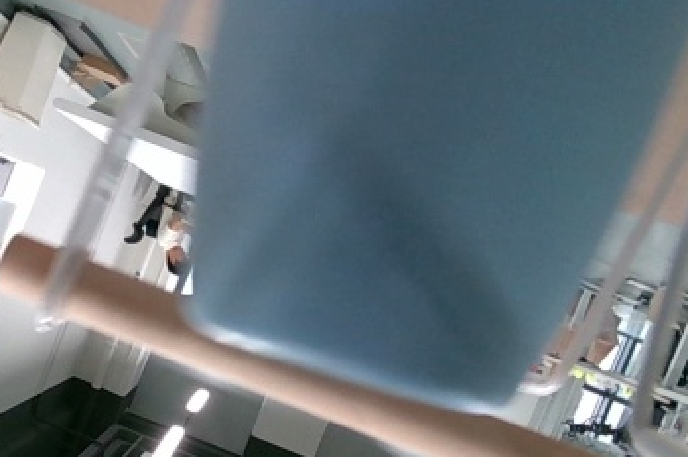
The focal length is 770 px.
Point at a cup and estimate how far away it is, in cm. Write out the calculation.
Position in the image: (466, 73)
Edges: (220, 13), (657, 112)
Apparent size = sqrt((657 - 220)^2 + (112 - 13)^2) = 448 px
Actual size ≈ 6.4 cm
Depth = focal length * actual size / apparent size = 770 * 6.4 / 448 = 11.0 cm
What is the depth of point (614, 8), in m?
0.104
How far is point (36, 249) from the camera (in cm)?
15.7
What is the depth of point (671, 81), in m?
0.104
